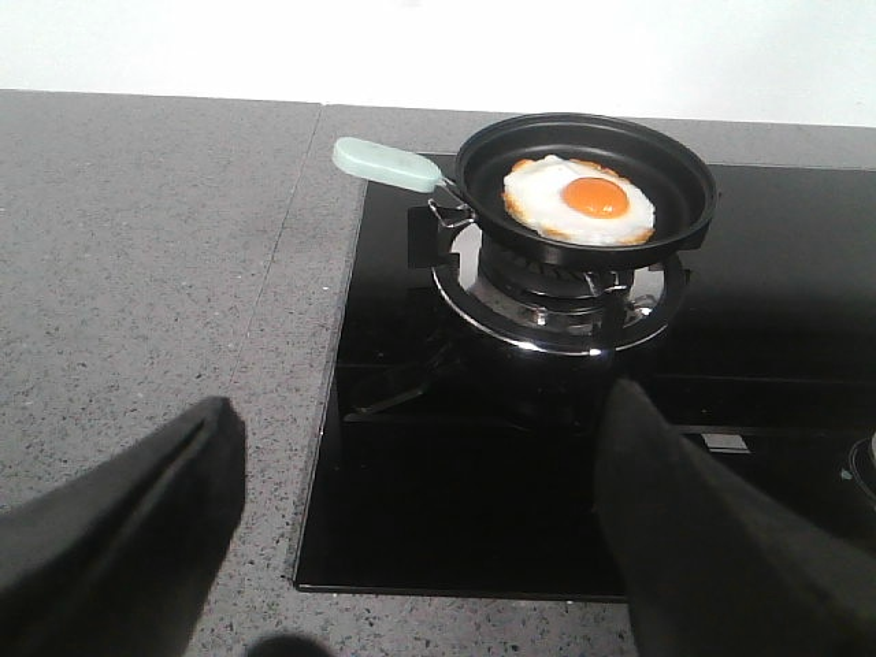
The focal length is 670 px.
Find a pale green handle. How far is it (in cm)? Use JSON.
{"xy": [370, 160], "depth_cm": 37.9}
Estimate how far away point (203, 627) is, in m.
0.296
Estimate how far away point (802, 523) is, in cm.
7.9
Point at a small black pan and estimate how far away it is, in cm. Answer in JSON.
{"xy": [659, 164], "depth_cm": 46.2}
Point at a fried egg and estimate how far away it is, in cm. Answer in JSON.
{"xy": [576, 201], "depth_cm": 42.1}
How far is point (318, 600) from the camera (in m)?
0.307
